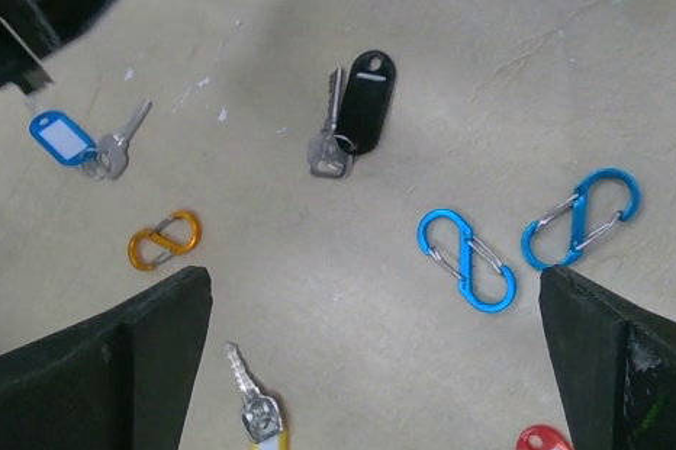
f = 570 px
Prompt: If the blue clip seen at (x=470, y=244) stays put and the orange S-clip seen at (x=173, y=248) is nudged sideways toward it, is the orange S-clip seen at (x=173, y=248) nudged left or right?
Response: right

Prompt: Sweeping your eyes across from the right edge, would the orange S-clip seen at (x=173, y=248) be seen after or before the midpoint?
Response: after

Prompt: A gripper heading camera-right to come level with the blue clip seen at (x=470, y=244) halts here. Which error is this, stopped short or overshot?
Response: stopped short

